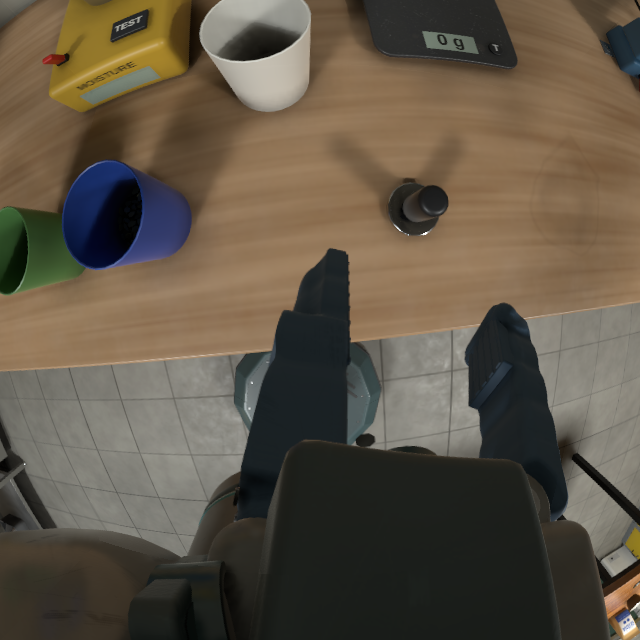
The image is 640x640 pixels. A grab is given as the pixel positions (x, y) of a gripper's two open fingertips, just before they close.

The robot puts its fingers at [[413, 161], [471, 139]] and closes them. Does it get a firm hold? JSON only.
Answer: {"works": false, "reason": "misses"}

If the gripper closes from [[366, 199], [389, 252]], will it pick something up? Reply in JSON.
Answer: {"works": false, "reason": "misses"}

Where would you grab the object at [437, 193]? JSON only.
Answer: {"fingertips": [[407, 181], [431, 232]]}

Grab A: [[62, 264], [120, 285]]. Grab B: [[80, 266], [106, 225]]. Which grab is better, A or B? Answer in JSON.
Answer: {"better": "B", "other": "slips"}

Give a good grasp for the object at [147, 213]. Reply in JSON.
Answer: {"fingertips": [[127, 275], [155, 167]]}

